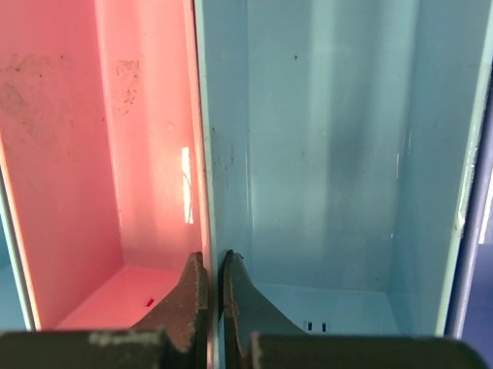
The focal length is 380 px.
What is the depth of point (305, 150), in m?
0.180
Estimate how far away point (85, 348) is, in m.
0.033
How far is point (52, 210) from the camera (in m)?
0.160
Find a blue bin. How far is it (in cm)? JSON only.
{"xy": [344, 85], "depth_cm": 16.8}
